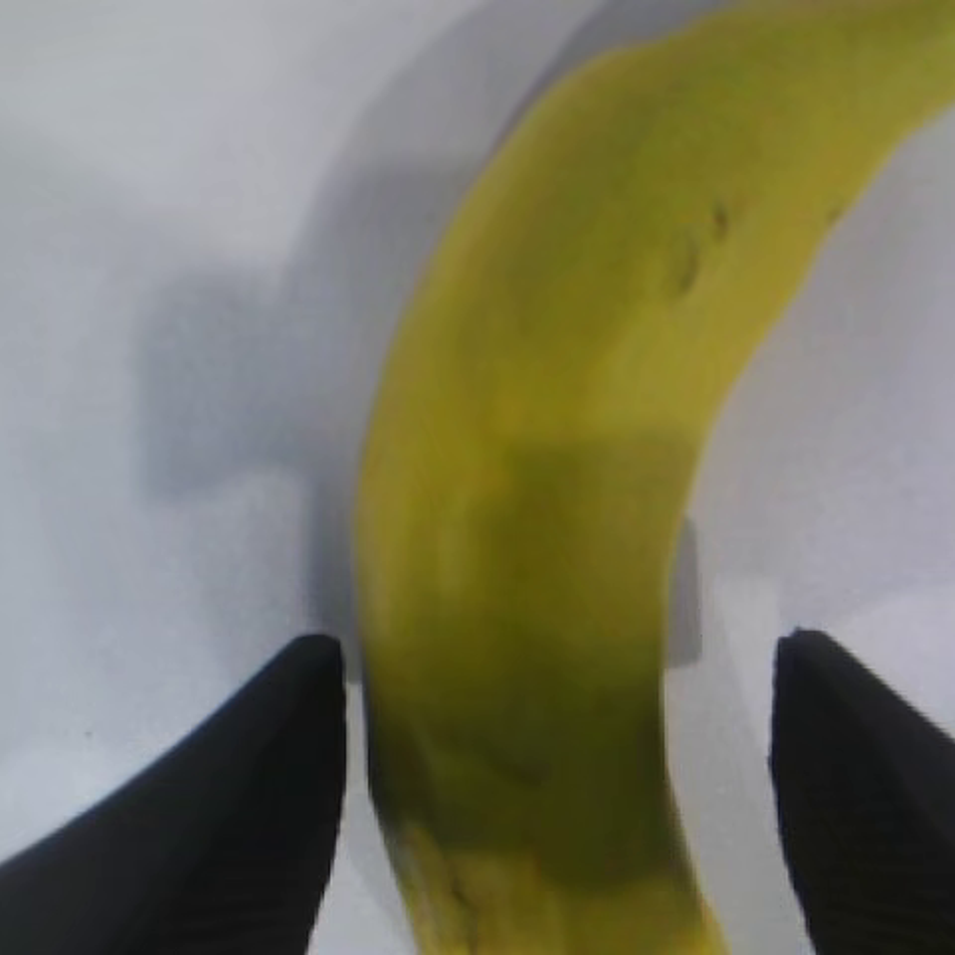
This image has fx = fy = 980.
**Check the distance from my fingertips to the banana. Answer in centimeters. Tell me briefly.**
The separation between the fingertips and the banana measures 5.6 cm.

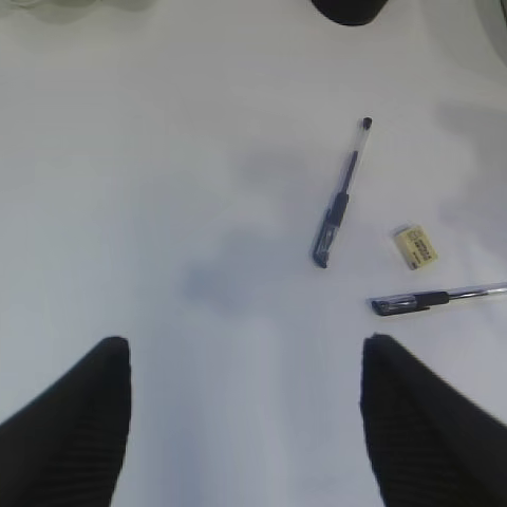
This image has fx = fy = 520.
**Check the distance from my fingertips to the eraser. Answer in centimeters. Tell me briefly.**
The separation between the fingertips and the eraser measures 34.0 cm.

